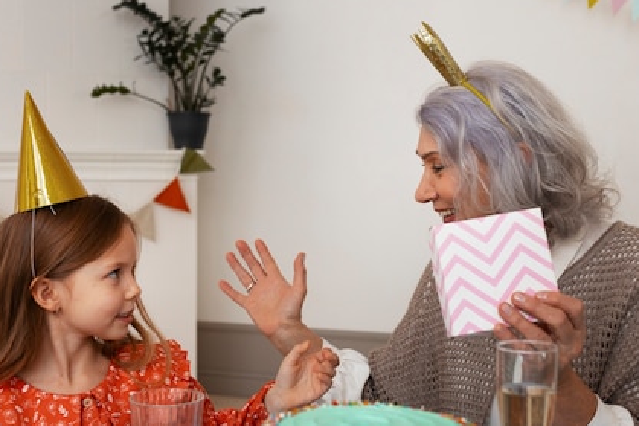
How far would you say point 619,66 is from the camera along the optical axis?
12.4 ft

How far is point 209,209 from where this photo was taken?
445cm

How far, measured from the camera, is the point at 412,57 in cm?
413

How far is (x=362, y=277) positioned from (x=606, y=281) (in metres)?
2.46

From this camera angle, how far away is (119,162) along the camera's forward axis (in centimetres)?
382

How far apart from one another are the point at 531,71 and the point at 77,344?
2.59 metres

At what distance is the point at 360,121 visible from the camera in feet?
13.8

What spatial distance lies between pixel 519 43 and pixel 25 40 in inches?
74.5

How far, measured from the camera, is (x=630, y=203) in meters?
3.76

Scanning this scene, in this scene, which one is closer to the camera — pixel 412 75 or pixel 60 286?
pixel 60 286

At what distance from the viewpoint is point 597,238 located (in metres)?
1.91

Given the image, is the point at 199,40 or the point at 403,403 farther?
the point at 199,40

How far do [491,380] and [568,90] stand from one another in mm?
2195

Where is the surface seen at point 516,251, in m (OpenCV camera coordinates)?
(0.28, 0.05, 1.41)

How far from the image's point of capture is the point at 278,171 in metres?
4.35

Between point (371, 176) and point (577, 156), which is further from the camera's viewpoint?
point (371, 176)

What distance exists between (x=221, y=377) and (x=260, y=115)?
3.94 ft

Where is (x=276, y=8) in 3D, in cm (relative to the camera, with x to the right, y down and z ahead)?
(-18, -88, 430)

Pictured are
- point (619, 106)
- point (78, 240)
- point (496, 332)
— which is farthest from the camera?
point (619, 106)

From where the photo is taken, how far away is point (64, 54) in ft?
12.5

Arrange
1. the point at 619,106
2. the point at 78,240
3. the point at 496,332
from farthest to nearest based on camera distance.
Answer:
the point at 619,106 → the point at 78,240 → the point at 496,332

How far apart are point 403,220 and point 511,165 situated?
2.27m

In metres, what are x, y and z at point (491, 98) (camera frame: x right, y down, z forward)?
(0.33, -0.22, 1.92)
